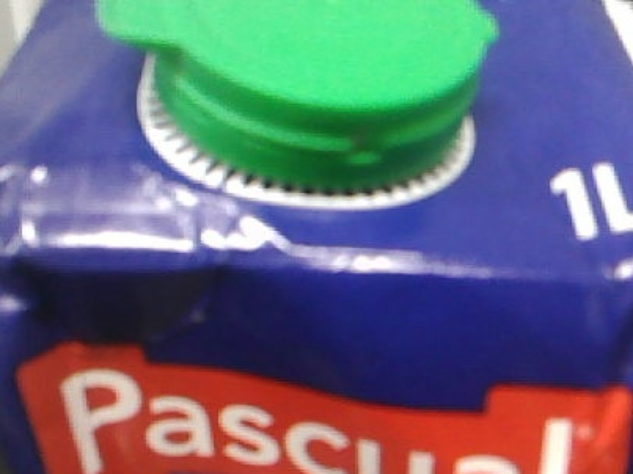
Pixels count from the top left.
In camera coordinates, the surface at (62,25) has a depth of 3.1 in.
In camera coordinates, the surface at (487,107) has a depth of 2.6 in.
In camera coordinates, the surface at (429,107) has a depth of 2.2 in.
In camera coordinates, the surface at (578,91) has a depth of 2.6 in.
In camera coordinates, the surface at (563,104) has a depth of 2.6 in.
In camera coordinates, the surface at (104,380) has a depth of 2.4 in.
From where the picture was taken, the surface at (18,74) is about 2.8 in away.
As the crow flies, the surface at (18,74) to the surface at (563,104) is 1.9 in.
